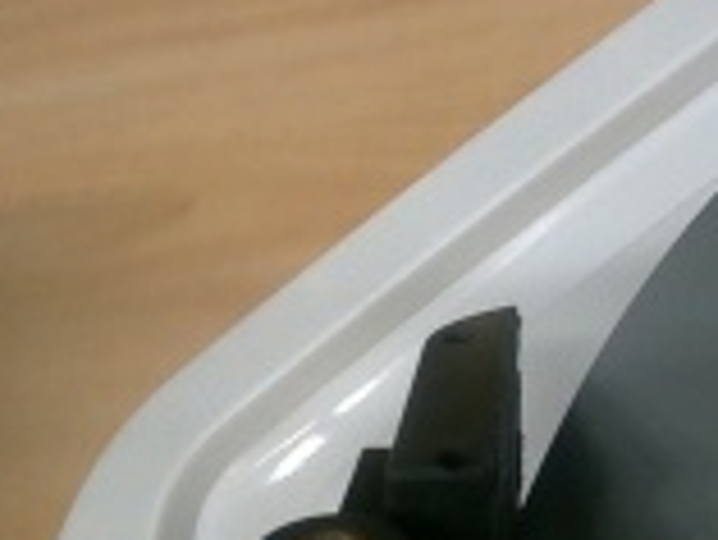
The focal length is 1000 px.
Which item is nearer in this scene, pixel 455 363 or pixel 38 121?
pixel 455 363

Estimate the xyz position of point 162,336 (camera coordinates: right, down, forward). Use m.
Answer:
(-0.034, 0.012, 0.185)

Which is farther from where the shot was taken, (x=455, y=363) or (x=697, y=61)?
(x=697, y=61)

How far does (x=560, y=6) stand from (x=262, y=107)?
6.3cm

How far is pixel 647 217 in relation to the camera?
0.502 feet

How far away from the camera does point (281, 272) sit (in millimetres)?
182

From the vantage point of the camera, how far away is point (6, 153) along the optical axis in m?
0.239

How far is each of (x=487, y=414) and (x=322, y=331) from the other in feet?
0.275

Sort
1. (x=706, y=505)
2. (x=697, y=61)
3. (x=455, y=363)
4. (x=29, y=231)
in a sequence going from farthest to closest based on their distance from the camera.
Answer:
(x=29, y=231)
(x=697, y=61)
(x=455, y=363)
(x=706, y=505)

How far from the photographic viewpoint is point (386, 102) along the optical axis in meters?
0.194

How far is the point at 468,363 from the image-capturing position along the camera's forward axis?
0.312 ft

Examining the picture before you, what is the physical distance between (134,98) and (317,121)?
50mm

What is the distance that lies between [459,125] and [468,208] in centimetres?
2.0

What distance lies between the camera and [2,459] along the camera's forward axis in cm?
18.5

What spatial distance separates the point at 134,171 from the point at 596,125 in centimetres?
9.7

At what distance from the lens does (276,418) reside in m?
0.163

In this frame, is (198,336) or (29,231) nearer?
(198,336)

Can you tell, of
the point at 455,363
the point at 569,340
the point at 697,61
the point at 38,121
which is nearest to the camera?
the point at 455,363

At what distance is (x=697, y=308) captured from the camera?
0.278 feet

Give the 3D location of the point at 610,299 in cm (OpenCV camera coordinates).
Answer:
(3.8, 0.4, 14.7)

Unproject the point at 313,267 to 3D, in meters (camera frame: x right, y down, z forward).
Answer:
(-0.007, 0.000, 0.176)

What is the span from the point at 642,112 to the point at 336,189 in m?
0.057

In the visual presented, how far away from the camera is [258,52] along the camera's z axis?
0.721 feet
